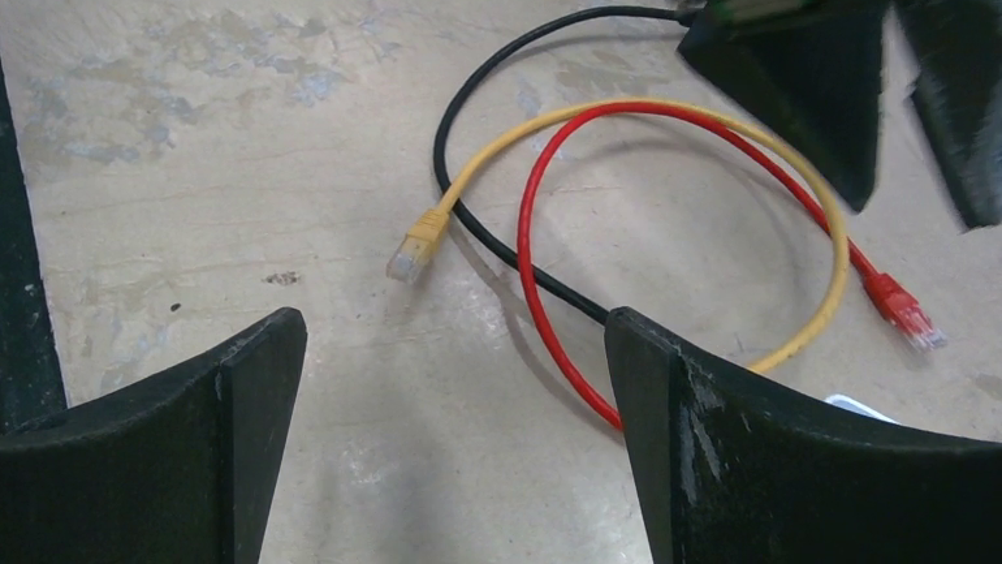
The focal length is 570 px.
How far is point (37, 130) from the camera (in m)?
0.281
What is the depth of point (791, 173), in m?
0.327
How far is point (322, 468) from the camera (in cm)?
21.2
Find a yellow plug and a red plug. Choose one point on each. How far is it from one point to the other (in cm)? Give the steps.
Yellow plug: pixel (414, 254), depth: about 23.0 cm
Red plug: pixel (897, 304), depth: about 27.1 cm
Gap across the image: about 23.2 cm
Depth gap = 27.1 - 23.0 = 4.1 cm
Straight-line distance = sqrt(gap across the image^2 + depth gap^2) = sqrt(23.2^2 + 4.1^2) = 23.6 cm
